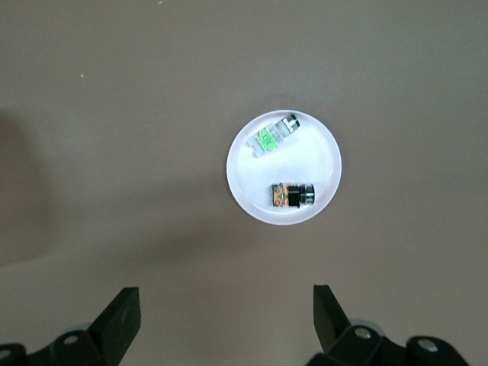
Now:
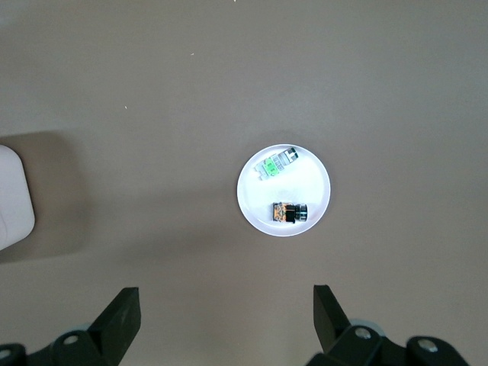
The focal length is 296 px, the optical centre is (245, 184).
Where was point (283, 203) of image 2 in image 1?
[284, 184]
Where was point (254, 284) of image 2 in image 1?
[254, 283]
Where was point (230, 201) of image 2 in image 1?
[220, 186]
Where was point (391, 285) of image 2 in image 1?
[418, 275]
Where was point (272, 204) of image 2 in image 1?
[271, 186]
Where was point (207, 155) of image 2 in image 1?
[187, 130]
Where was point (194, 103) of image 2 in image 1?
[166, 65]
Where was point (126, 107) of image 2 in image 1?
[82, 76]
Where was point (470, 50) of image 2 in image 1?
out of view
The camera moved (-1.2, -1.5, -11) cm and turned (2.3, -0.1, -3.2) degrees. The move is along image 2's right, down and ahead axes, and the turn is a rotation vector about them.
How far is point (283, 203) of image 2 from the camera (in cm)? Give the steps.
In image 1: (284, 184)
Lens distortion: small
Corrected for the turn = (284, 184) rotated by (-2.3, 0.1, 3.2) degrees = (284, 198)
Disparity in y = 198 - 203 = -5 px, too small to triangulate
Depth ≈ 58.5 cm
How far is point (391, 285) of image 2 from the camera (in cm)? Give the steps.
In image 1: (418, 275)
Lens distortion: small
Corrected for the turn = (418, 275) rotated by (-2.3, 0.1, 3.2) degrees = (415, 298)
Disparity in x = 415 - 391 = 24 px
Pixels from centre = 415 - 245 = 170 px
Depth = (focal length * move right - pixels from centre * move ahead) / disparity = (296 * (-1.2) - 170 * (-11)) / 24 = (-355.2 - (-1870)) / 24 = 1514.8 / 24 = 63.1 cm
